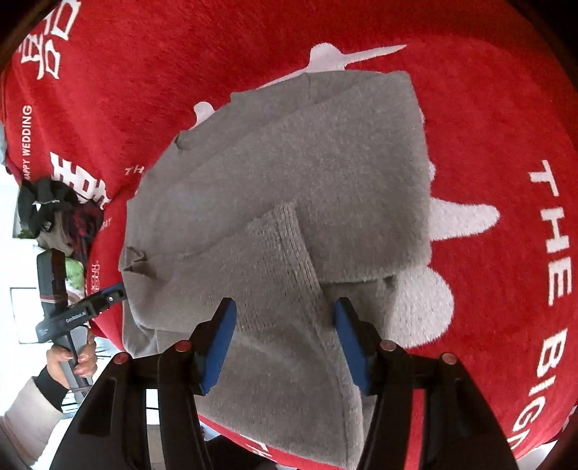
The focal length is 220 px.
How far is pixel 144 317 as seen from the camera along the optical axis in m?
0.194

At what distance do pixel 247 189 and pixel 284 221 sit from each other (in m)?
0.052

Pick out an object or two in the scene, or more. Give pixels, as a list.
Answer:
- red cloth (488, 109)

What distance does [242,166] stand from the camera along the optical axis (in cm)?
18.0

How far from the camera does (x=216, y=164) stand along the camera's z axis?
20.1cm

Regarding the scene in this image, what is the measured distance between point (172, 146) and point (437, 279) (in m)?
0.367

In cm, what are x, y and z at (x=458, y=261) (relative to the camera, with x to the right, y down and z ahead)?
(9.6, 0.8, 9.4)

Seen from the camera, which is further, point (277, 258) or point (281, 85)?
point (281, 85)

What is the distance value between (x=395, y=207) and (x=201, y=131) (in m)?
0.273

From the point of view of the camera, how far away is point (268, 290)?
0.464 ft

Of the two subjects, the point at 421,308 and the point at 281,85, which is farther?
the point at 281,85

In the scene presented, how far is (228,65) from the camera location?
19.1 cm

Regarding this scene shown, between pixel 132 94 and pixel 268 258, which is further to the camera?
pixel 132 94

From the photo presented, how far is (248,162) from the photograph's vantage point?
177mm

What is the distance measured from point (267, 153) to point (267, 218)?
59 mm

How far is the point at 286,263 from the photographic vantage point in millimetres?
137

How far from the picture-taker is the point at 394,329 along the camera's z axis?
10.9 cm

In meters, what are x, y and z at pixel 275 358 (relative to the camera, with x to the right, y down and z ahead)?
(-0.006, 0.075, 0.136)
